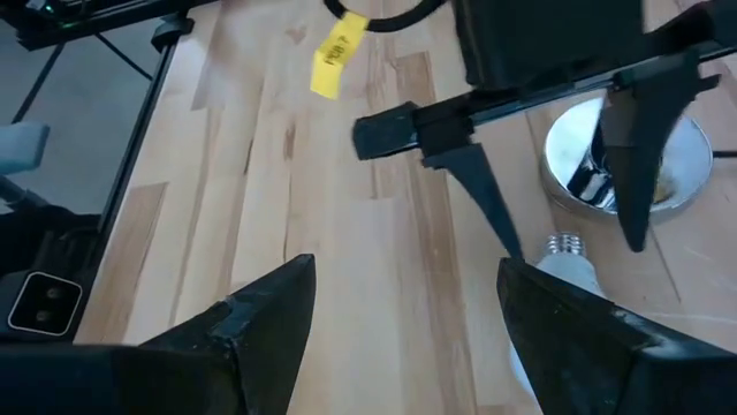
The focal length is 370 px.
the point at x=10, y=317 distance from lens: 26.7 centimetres.
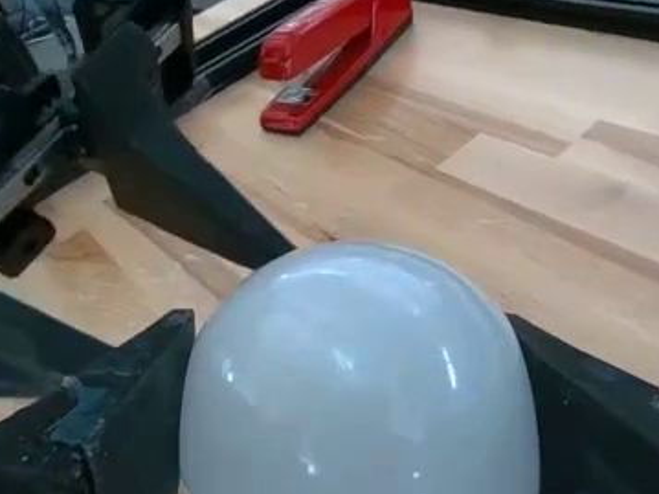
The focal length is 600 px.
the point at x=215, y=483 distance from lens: 8.2 centimetres.
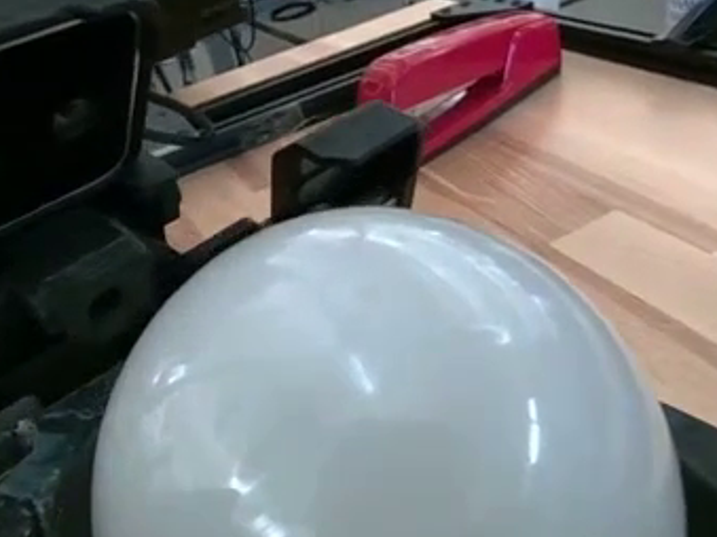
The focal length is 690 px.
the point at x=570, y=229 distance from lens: 28.5 centimetres.
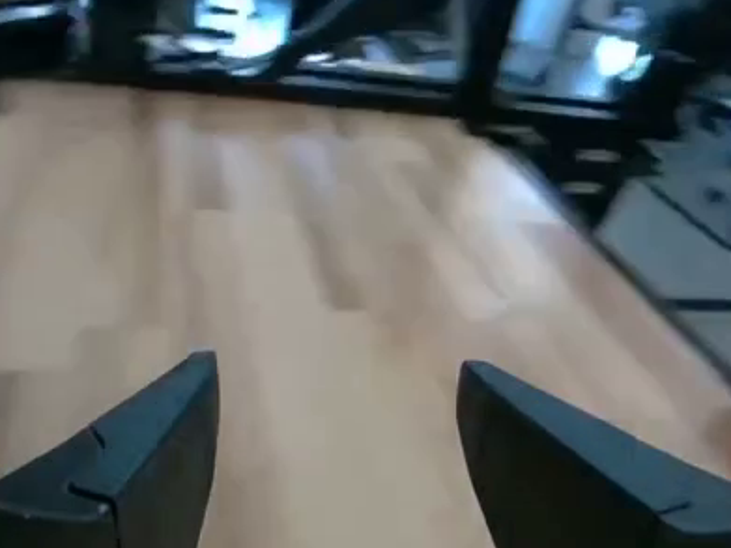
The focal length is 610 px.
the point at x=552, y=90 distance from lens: 71.7 centimetres.
